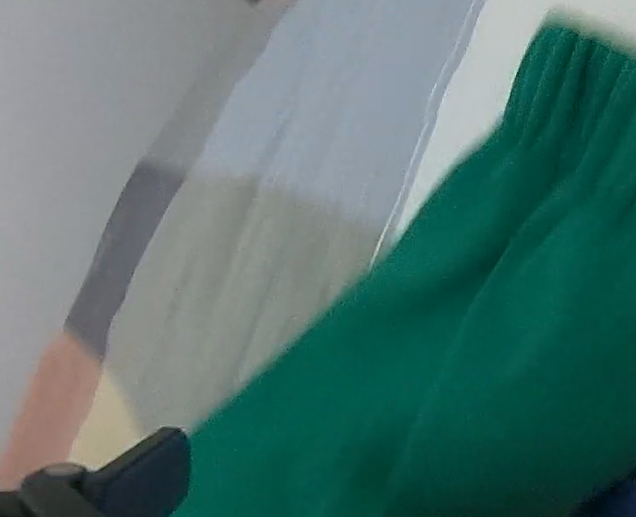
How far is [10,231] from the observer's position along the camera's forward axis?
57.78 inches

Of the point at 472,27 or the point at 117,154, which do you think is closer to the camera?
the point at 472,27

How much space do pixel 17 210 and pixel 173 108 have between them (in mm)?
479

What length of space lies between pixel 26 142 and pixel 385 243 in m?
1.448

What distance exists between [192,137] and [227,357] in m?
0.280

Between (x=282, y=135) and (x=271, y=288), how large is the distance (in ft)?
0.379

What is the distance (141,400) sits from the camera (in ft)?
1.254

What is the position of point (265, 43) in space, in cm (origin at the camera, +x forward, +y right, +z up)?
(50.8, -4.6, 18.0)

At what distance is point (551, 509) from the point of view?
10.7 centimetres

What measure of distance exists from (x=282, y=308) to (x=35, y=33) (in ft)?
4.728

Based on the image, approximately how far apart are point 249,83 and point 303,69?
3.84 inches

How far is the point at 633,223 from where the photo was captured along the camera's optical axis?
0.136 metres

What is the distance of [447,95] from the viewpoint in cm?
25.5

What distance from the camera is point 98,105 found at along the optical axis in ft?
4.936

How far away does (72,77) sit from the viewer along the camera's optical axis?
57.60 inches

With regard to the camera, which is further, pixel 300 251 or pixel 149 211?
pixel 149 211

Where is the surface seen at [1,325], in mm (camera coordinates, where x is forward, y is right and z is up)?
(1492, -827, -163)

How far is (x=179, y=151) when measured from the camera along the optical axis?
21.52 inches

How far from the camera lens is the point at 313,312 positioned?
0.266m

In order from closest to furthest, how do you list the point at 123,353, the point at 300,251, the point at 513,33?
the point at 513,33 → the point at 300,251 → the point at 123,353

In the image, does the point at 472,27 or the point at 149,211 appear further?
the point at 149,211

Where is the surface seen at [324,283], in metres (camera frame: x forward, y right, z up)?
(0.268, 0.003, -0.010)

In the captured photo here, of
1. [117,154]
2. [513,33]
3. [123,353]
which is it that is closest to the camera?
[513,33]
